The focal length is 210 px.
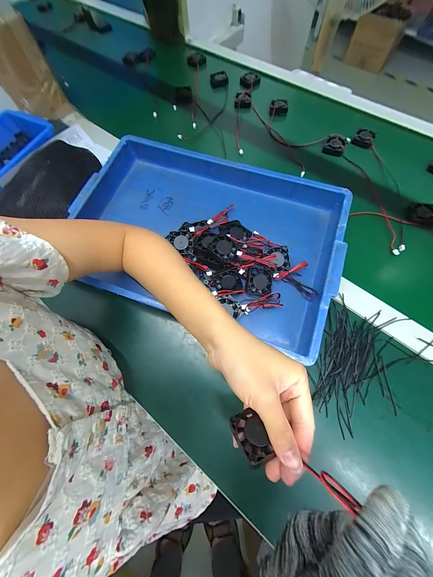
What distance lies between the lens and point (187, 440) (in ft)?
0.91

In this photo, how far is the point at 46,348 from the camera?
0.20m

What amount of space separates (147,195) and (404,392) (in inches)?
20.39

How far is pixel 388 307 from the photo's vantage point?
32.4 centimetres

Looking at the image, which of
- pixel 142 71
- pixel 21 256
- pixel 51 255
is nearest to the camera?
pixel 21 256

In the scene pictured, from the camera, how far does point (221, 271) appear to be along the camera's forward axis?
31.6cm

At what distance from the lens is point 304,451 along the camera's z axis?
16.6cm

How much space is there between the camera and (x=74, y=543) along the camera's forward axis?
16.9cm

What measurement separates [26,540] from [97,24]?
136.7 centimetres

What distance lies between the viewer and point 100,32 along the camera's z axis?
30.90 inches

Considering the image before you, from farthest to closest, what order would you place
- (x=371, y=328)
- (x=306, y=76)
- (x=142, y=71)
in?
(x=306, y=76) → (x=142, y=71) → (x=371, y=328)

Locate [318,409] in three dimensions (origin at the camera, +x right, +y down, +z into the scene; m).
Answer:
(0.134, 0.159, 0.283)

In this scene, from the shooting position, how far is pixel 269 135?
0.49 meters

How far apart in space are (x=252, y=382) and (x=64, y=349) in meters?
0.18

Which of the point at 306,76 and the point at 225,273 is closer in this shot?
the point at 225,273

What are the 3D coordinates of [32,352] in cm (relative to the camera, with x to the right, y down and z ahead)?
(-15.8, 5.5, 18.5)

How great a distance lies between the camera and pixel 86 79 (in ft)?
2.30

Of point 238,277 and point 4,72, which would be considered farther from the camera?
point 4,72

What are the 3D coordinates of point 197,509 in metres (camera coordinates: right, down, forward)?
(-0.033, 0.380, 0.369)

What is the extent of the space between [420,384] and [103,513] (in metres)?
0.40

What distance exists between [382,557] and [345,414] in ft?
0.66

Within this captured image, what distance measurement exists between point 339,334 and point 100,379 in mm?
319

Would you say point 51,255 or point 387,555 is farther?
point 51,255
